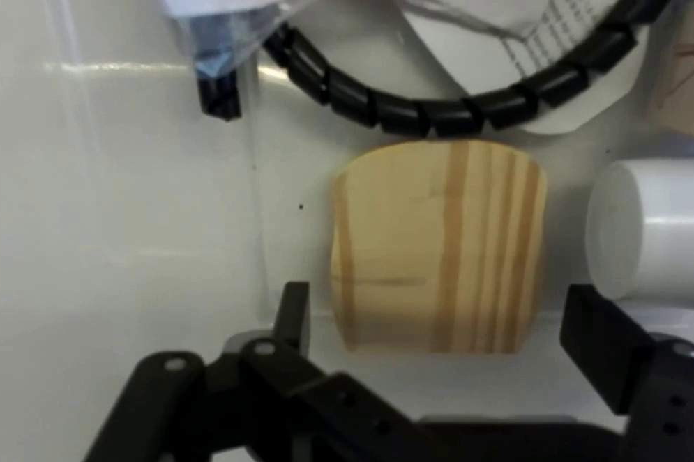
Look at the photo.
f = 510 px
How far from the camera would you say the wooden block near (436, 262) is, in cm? 17.3 centimeters
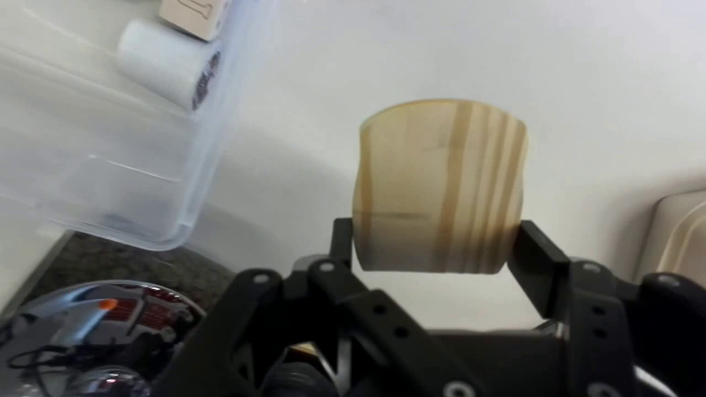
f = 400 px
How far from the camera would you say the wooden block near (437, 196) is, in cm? 14.4 centimeters
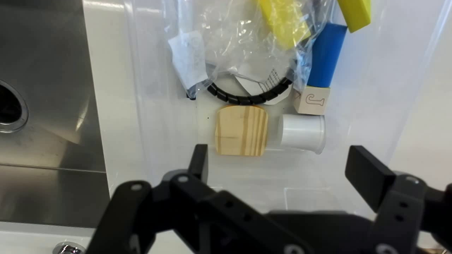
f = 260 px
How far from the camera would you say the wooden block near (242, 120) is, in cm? 32.3 centimeters
